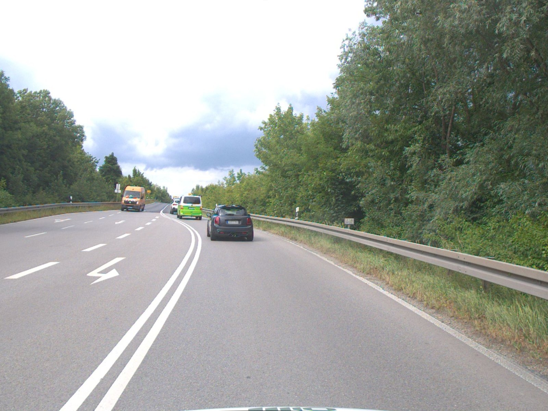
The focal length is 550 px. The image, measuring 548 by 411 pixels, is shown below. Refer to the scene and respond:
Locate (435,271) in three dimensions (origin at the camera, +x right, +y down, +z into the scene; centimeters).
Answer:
(305, 119, 1049)

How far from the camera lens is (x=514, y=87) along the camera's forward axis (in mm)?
14506

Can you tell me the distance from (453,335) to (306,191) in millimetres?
24880

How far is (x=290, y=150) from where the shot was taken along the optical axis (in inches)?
1324

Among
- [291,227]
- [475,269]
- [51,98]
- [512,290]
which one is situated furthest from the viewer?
[51,98]

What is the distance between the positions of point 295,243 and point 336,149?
1056 centimetres

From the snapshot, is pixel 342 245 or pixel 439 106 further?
pixel 439 106

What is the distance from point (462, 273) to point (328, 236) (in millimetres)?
10895

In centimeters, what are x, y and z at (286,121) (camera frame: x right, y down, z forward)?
(81, -532, 3685)

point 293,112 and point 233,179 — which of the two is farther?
point 233,179

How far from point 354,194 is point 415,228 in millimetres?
11321

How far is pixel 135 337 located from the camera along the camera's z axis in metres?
6.18

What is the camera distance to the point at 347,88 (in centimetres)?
2253

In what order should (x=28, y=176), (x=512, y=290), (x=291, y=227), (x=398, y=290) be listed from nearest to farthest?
(x=512, y=290) → (x=398, y=290) → (x=291, y=227) → (x=28, y=176)

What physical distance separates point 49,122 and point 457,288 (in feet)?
195

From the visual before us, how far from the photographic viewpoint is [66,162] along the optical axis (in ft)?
206

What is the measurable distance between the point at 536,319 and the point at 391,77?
699 inches

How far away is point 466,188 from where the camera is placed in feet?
49.4

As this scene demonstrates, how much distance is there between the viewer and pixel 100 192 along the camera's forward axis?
208 feet

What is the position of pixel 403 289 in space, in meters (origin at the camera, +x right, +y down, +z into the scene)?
(2.25, 1.39, 9.67)

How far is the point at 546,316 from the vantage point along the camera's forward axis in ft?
20.9

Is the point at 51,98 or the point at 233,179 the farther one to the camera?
the point at 51,98

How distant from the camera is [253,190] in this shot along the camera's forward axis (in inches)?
1921
